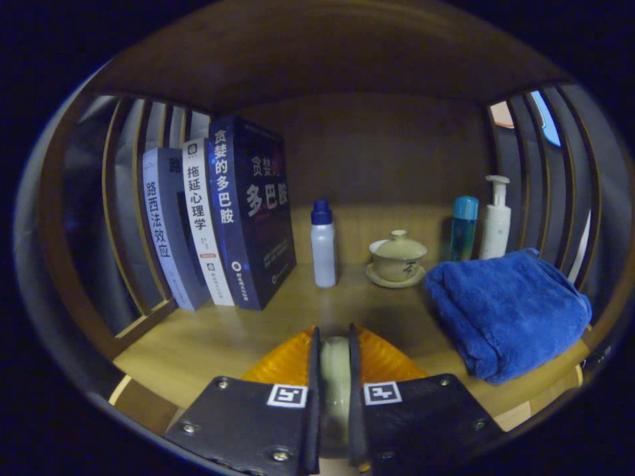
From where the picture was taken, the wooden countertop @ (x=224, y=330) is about 21.9 centimetres away.
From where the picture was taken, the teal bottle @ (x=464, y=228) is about 26.8 centimetres away.
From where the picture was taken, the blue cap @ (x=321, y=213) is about 28.7 centimetres away.
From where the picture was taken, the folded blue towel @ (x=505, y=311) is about 12.1 centimetres away.
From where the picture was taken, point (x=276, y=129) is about 34.4 centimetres away.
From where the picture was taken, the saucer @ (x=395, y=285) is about 27.8 centimetres away.
